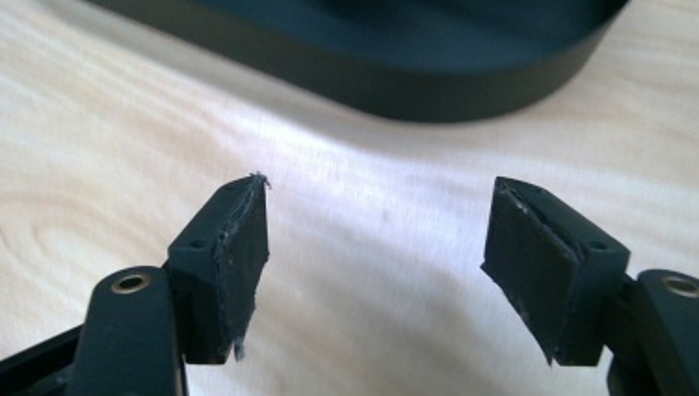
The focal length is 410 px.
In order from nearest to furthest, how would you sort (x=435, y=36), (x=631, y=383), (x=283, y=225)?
(x=631, y=383)
(x=283, y=225)
(x=435, y=36)

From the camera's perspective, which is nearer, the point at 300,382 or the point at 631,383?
the point at 631,383

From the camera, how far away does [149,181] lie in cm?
14.5

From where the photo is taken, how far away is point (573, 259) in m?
0.070

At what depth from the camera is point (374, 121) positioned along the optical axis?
0.151 meters

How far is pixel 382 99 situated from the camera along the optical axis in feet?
0.461

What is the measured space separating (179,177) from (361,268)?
0.074 meters

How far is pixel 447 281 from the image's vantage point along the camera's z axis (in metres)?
0.126

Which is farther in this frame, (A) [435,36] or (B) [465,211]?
(A) [435,36]

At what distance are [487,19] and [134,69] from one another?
0.150 m

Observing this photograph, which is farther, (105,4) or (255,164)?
(105,4)

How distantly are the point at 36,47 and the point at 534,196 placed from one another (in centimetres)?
21.2

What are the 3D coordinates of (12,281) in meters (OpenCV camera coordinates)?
(-0.112, 0.028, 0.132)

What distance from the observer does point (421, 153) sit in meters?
0.145

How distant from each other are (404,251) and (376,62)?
0.061 meters

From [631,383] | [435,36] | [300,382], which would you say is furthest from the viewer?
[435,36]

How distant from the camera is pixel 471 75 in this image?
12.4 centimetres

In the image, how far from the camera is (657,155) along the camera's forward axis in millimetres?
141

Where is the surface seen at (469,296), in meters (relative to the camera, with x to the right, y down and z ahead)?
(0.036, 0.030, 0.124)

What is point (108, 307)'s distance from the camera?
0.060 metres

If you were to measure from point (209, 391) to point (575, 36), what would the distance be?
0.607 ft

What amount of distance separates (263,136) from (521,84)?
92 mm

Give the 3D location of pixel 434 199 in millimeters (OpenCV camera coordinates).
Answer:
(29, 1, 137)
